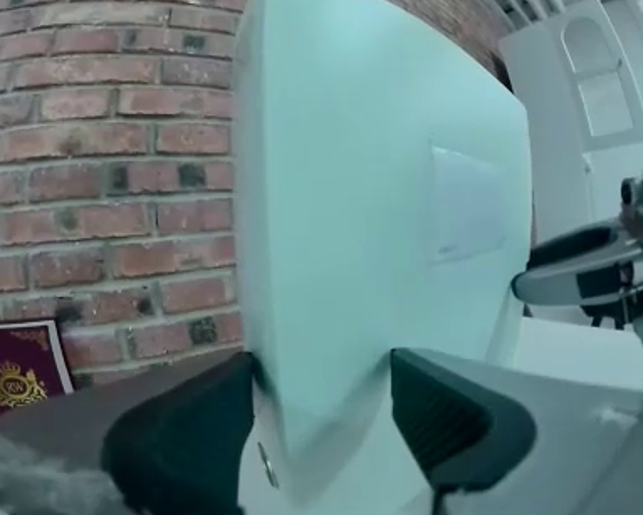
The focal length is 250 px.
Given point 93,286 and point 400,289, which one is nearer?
point 400,289

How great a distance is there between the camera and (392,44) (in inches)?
2.88

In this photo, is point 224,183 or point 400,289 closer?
point 400,289

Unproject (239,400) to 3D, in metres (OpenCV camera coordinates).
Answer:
(-0.027, 0.049, 0.080)

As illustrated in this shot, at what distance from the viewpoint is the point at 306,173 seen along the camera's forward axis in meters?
0.071

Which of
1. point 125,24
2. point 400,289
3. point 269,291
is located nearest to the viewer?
point 269,291

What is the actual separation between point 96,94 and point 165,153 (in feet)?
0.463

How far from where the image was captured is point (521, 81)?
805 mm

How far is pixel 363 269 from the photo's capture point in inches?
3.42

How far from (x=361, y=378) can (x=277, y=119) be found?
0.096m

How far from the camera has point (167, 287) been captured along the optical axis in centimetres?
32.6

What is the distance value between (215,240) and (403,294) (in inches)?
12.63

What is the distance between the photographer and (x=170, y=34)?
0.276 meters

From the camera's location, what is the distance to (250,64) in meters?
0.060

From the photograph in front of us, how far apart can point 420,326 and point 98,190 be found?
39.4 cm

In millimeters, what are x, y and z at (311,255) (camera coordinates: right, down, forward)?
(-3, 0, 77)

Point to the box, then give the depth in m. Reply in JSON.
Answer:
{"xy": [361, 208], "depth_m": 0.082}

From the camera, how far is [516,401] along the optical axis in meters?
0.048
